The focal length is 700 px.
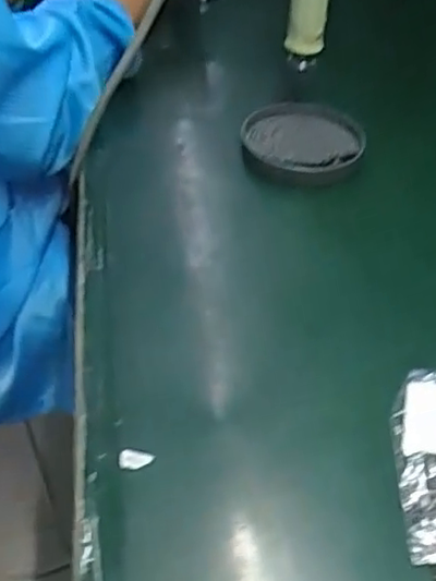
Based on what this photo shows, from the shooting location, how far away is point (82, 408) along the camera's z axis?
45.9 centimetres

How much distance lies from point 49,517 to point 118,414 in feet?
2.549

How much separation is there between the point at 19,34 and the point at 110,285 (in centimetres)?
21.8

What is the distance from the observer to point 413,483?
409 mm

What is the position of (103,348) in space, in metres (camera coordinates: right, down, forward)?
(-0.080, 0.043, 0.508)

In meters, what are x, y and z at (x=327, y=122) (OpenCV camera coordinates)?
(0.107, -0.159, 0.682)

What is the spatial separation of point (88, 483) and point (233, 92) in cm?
44.0

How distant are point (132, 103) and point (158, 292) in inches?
11.25

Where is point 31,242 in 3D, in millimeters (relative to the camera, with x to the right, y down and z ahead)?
(-181, -44, 726)

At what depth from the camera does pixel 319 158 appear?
66.7 cm

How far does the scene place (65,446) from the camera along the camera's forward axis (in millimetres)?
1072

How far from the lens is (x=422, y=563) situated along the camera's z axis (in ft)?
1.231

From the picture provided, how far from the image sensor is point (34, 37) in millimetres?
627

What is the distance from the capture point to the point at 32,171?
27.28 inches

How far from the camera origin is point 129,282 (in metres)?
0.573

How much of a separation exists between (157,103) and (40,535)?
29.04 inches

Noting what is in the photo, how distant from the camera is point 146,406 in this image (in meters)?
0.464
